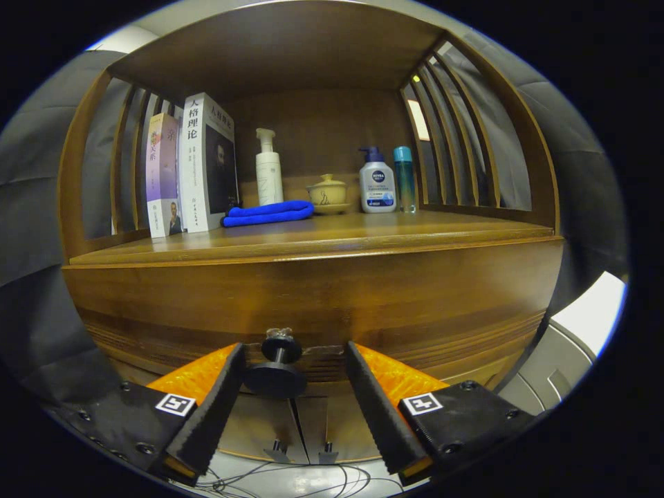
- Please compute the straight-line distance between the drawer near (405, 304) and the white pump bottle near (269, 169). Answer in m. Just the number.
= 0.337
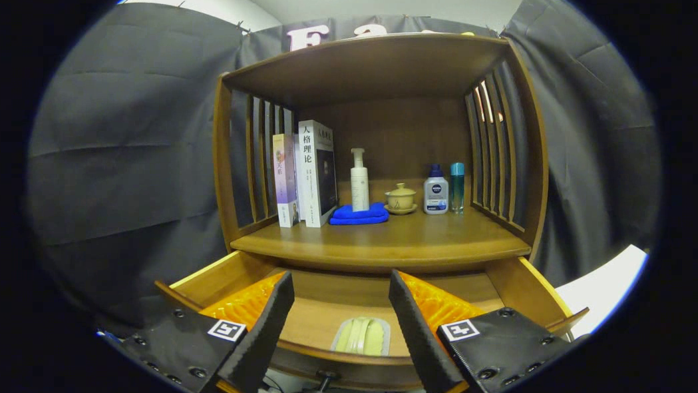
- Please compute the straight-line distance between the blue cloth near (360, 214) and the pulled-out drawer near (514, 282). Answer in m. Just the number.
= 0.365
